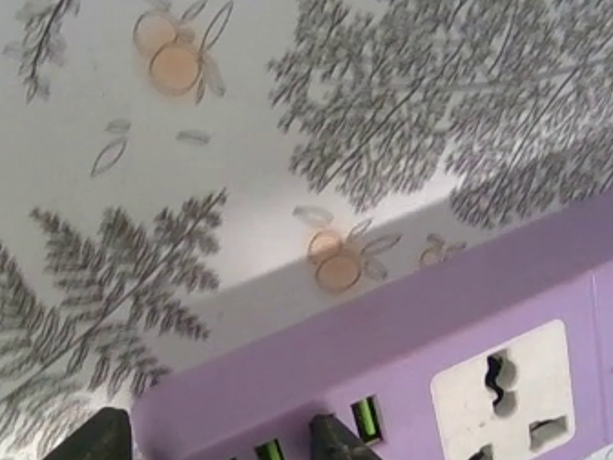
Question: Advance the TCP 2 centimetres along its approach direction: would it remain short of the socket strip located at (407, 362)? Yes or no?
Answer: no

Question: Operator question: is the socket strip on the right of the gripper? Yes or no?
Answer: yes

